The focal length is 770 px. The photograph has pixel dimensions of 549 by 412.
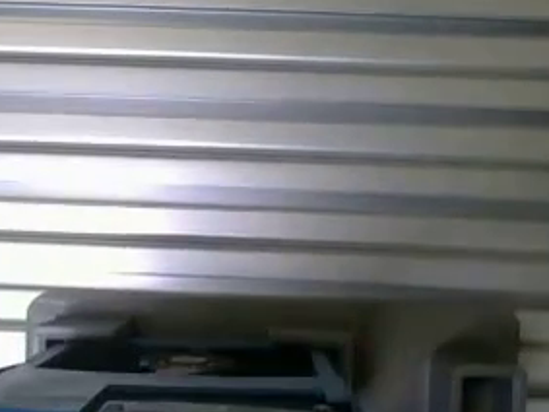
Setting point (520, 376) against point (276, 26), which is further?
point (276, 26)

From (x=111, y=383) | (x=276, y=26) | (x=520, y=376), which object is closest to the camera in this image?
(x=111, y=383)

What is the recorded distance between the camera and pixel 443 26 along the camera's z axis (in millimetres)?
344

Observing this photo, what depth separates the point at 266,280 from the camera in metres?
0.337

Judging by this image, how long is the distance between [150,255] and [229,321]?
0.046 metres

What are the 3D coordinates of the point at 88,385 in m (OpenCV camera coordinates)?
(-0.052, 0.050, 0.210)

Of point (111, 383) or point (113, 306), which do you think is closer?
point (111, 383)

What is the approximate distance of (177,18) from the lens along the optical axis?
0.344 meters

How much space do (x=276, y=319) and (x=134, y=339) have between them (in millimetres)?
63

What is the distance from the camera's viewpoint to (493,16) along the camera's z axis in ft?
1.129

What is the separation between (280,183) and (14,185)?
11.8cm

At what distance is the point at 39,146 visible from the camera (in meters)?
0.341

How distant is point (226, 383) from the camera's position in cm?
21.5

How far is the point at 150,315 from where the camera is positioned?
335 mm

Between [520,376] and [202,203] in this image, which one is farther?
[202,203]

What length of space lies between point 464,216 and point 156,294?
13.9cm

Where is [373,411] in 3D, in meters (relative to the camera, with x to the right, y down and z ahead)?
(0.043, 0.089, 0.330)

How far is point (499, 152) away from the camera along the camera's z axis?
1.120ft

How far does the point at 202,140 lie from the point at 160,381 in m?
0.147

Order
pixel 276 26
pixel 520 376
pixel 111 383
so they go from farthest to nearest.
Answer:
pixel 276 26 → pixel 520 376 → pixel 111 383

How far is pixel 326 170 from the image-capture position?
34.0 centimetres

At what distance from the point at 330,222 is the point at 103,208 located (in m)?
0.100

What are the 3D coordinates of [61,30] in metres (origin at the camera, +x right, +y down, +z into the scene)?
(-0.095, -0.077, 0.344)
